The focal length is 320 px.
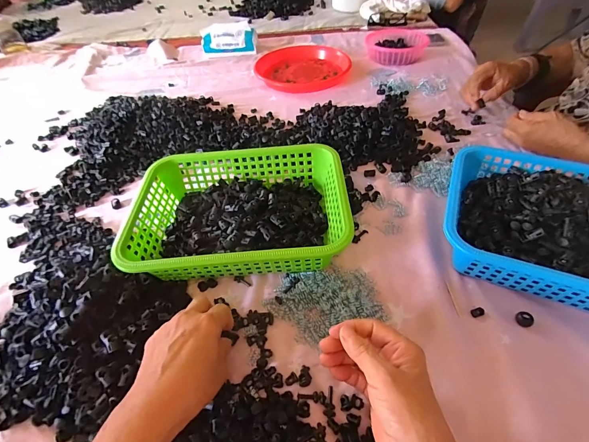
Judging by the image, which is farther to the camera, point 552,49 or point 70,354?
point 552,49

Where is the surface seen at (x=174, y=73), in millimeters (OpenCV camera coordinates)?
(-343, -422, 899)

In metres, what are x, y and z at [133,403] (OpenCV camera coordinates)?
(-0.125, 0.142, 0.249)

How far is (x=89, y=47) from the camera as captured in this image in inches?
40.74

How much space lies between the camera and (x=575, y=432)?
30.8cm

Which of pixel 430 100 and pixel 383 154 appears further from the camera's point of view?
pixel 430 100

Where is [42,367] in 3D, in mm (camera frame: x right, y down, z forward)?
(-268, 156, 341)

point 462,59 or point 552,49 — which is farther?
point 462,59

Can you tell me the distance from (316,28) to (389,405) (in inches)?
45.97

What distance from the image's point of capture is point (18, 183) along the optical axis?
60.9cm

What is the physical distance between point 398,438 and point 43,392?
1.154ft

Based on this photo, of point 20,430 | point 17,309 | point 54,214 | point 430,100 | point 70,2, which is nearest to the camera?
point 20,430

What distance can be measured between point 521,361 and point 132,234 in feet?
1.604

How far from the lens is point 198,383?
10.58 inches

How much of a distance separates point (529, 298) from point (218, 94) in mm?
767

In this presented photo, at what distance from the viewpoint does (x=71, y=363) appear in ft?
1.100

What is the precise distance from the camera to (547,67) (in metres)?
0.659

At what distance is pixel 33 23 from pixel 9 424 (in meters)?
1.496

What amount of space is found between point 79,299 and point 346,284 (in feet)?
1.049

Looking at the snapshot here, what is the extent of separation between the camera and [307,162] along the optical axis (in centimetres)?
52.0

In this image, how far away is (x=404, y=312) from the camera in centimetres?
39.4

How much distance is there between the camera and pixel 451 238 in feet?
1.232

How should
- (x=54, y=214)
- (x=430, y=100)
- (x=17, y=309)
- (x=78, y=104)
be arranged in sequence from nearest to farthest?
(x=17, y=309) → (x=54, y=214) → (x=430, y=100) → (x=78, y=104)
